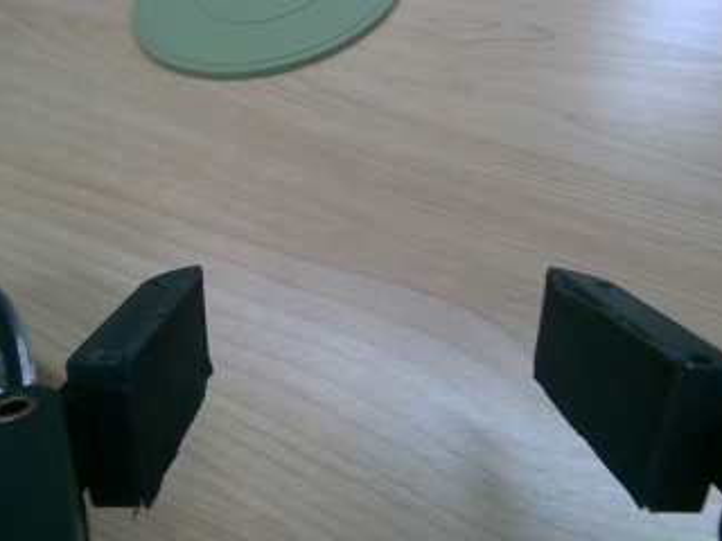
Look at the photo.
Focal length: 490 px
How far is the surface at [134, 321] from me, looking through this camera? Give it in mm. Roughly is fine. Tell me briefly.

74 mm.

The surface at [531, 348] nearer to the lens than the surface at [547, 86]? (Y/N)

Y

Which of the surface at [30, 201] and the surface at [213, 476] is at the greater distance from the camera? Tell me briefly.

the surface at [30, 201]

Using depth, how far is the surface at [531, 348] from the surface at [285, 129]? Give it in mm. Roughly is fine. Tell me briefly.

Close to 139 mm.

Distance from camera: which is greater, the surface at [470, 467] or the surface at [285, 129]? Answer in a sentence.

The surface at [285, 129] lies farther out.

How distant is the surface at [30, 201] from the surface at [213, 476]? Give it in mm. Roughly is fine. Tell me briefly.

Just about 157 mm.

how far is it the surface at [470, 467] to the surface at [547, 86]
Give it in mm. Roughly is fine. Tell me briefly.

Just about 163 mm.

